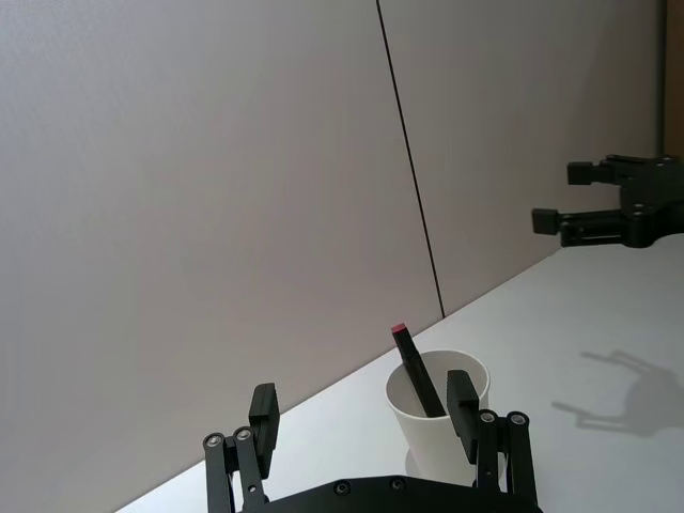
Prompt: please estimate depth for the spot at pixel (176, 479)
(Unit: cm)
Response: Around 48.0 centimetres

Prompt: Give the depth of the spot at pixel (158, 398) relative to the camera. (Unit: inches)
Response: Around 18.2 inches

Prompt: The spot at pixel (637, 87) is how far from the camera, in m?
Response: Around 0.749 metres

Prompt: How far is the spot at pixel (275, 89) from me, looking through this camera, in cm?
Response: Around 45.5 centimetres

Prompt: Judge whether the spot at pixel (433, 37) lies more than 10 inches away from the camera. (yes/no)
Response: Yes

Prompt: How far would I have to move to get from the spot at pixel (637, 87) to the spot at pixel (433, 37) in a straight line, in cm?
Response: Around 46.7 centimetres

